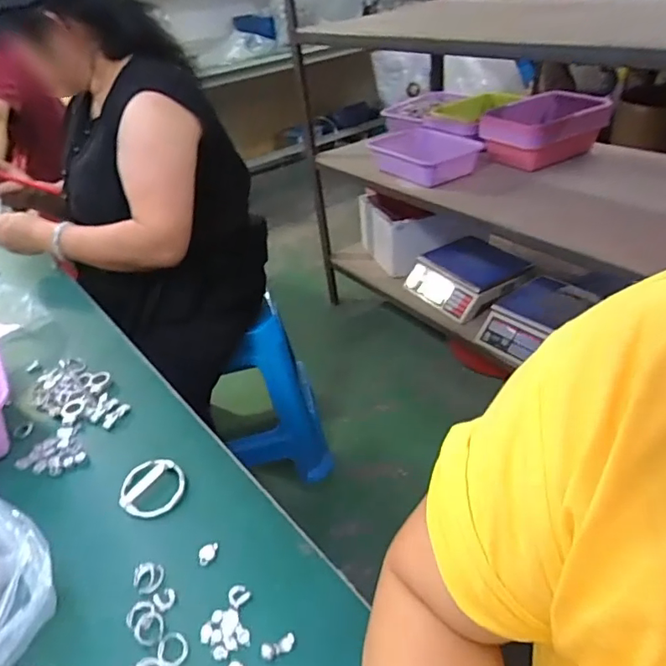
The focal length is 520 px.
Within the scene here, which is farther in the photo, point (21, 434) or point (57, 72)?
point (57, 72)

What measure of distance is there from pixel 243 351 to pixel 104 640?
80.0 centimetres

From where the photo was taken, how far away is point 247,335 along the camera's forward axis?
1152 mm

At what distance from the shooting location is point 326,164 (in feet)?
5.083

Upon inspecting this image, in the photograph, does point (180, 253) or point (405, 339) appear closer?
point (180, 253)

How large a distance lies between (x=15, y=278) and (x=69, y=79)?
1.196 feet

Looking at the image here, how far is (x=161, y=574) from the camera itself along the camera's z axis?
429 millimetres

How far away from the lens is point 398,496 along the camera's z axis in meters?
1.272

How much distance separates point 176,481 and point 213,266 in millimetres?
650

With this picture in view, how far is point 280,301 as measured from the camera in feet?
7.001

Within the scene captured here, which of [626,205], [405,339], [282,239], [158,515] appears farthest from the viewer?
[282,239]

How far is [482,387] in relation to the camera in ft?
4.893

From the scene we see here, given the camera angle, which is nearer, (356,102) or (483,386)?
(483,386)

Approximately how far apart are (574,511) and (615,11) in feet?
4.472

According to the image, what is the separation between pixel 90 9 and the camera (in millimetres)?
820

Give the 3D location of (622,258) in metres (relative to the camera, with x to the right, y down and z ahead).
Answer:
(0.543, -0.139, 0.967)

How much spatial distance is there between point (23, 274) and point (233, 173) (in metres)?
0.442

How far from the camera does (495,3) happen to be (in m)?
1.177

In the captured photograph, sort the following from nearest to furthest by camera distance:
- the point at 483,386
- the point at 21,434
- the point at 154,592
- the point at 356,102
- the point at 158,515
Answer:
the point at 154,592, the point at 158,515, the point at 21,434, the point at 483,386, the point at 356,102

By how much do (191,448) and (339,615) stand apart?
23.8 cm

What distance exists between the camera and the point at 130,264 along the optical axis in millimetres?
861

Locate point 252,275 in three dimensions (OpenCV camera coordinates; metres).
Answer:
(-0.183, -0.130, 1.166)

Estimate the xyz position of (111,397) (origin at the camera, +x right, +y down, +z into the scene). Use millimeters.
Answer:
(-263, 76, 612)
